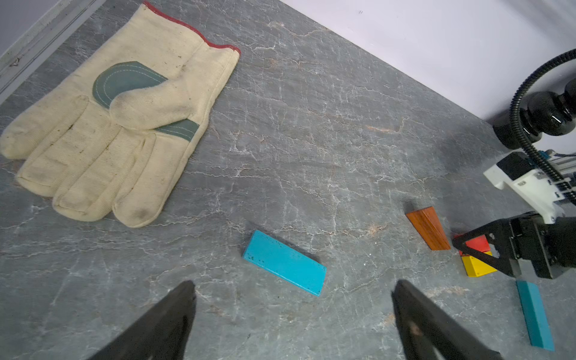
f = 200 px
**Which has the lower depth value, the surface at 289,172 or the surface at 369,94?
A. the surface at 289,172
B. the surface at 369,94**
A.

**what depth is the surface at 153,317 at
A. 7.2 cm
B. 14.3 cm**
A.

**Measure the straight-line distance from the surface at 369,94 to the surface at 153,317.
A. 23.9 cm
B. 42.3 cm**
B.

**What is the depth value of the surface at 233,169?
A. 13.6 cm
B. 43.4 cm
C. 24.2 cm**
C.

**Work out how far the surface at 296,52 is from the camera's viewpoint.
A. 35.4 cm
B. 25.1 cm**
A.

